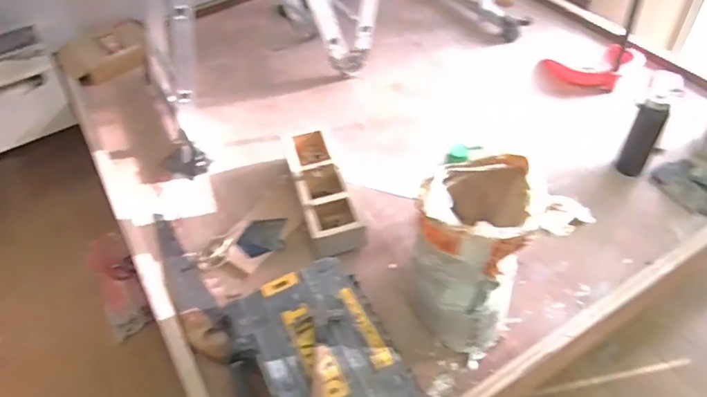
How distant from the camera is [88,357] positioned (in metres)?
1.63

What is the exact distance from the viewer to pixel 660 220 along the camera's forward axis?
138.1 cm

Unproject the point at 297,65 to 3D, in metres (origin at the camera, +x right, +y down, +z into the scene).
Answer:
(-0.219, -0.524, 2.019)

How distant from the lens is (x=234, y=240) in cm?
141.0

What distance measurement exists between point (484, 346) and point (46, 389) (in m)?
1.33

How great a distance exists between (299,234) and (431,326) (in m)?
0.41

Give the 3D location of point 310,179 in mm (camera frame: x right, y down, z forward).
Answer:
(-120, -53, 1421)

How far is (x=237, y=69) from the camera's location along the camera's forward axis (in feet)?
6.83

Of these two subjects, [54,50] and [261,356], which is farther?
[54,50]

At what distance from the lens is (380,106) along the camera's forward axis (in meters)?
1.81

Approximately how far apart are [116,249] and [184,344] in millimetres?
583

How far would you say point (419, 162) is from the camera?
175.7 centimetres

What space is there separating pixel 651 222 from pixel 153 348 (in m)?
1.51

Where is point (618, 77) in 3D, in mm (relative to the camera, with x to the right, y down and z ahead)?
(875, -398, 1693)

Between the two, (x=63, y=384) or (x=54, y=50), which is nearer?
(x=63, y=384)

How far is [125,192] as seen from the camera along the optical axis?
155.4 cm

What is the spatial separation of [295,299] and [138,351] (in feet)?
2.48

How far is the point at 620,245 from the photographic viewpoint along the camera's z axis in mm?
1408

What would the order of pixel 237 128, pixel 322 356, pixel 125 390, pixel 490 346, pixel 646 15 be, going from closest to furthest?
pixel 322 356 → pixel 490 346 → pixel 125 390 → pixel 237 128 → pixel 646 15

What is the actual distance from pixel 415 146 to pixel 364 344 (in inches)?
33.25

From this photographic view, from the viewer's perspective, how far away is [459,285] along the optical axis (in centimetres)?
103.1

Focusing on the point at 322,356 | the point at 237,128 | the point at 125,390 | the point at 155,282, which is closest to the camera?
the point at 322,356

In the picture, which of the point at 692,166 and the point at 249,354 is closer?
the point at 249,354
